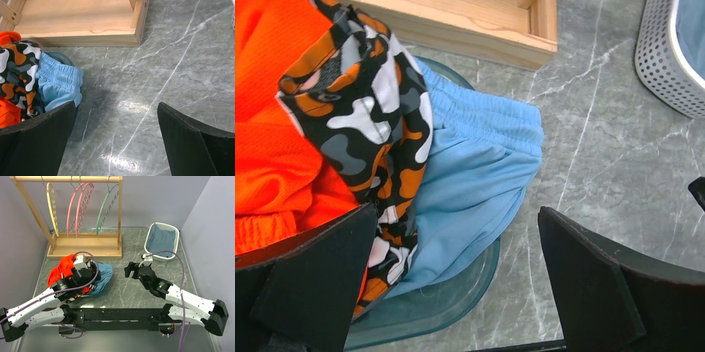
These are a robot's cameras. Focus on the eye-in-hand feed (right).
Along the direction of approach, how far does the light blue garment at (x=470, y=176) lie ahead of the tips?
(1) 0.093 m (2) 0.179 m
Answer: 1
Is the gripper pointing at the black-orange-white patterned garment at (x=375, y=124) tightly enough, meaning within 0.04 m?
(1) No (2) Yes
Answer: 1
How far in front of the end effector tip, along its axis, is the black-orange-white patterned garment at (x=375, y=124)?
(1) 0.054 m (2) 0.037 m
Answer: 1
